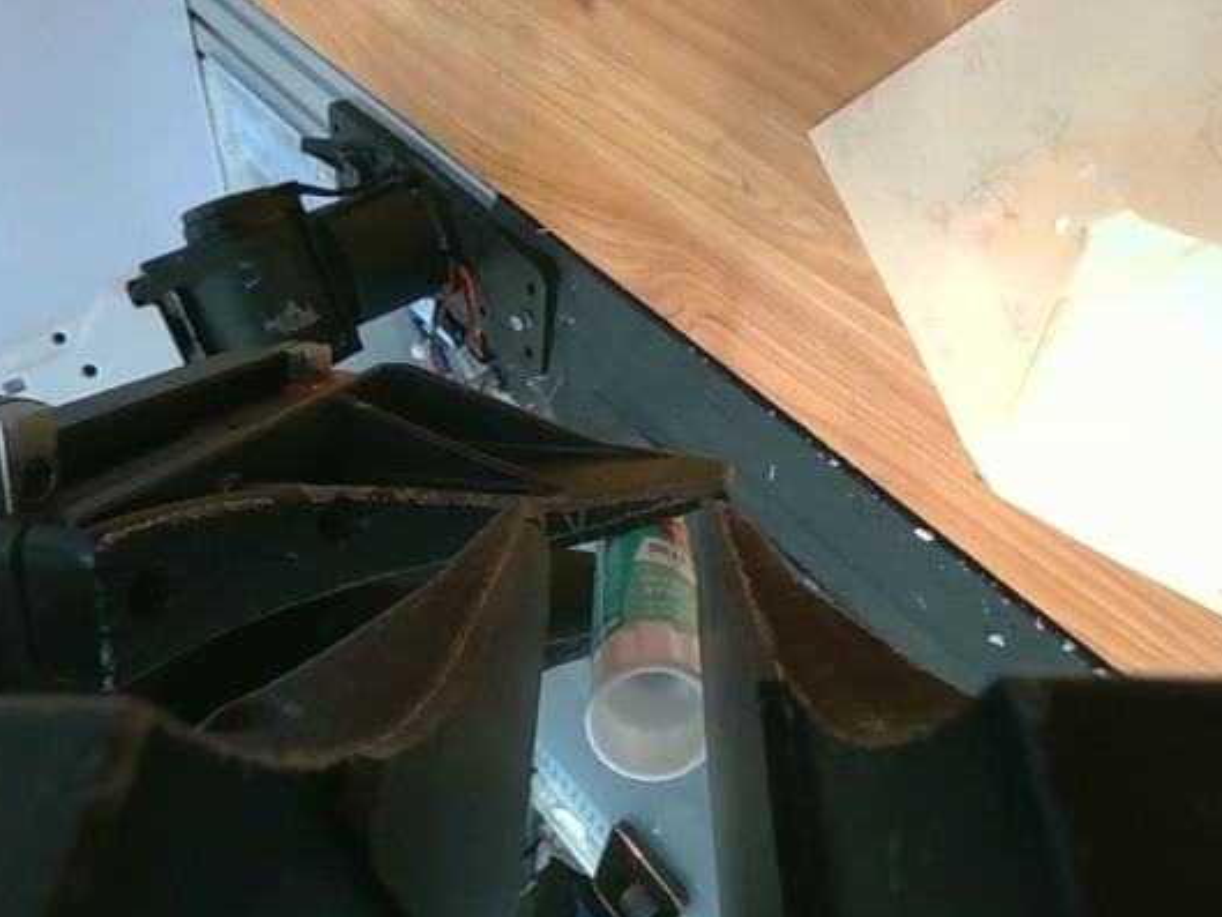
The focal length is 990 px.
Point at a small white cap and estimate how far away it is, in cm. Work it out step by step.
Location: (647, 703)
Edge pixels: (641, 667), (648, 780)
Span in pixels = √((648 - 641)² + (780 - 667)²) = 113 px
Physical span ≈ 1.7 cm
Depth = focal length · physical span / span in pixels = 990 · 1.7 / 113 = 14.9 cm
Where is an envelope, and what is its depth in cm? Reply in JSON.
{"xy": [1197, 185], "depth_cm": 23.2}
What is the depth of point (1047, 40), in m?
0.245
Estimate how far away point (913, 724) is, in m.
0.067
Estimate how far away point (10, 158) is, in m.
0.660
